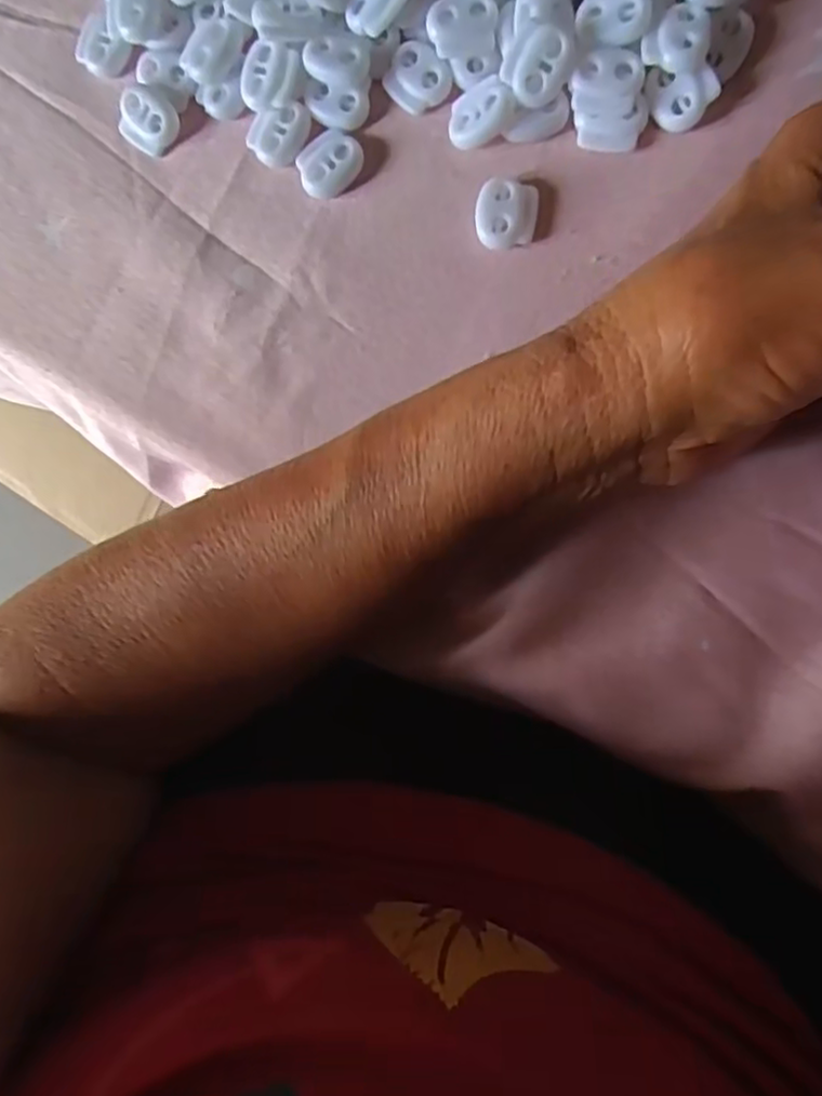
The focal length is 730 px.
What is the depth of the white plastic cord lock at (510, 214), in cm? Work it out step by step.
Endpoints: (506, 178), (506, 249)
True span ≈ 2.3 cm
Span in the image = 249 − 178 = 71 px
Distance from the camera = focal length × true span / span in the image = 730 × 2.3 / 71 = 23.6 cm
